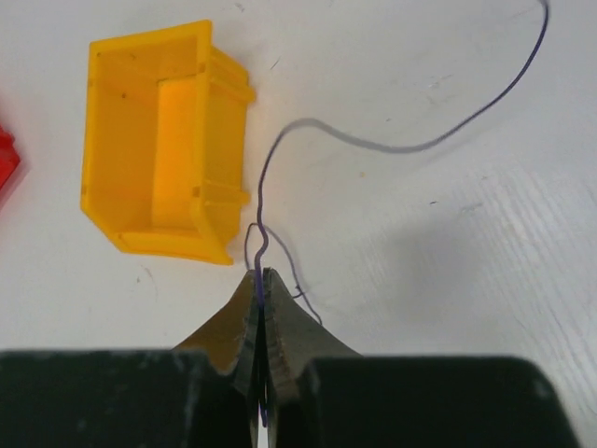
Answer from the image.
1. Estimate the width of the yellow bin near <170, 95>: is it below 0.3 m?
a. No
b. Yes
b
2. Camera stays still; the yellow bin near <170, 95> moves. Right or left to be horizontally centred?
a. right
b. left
a
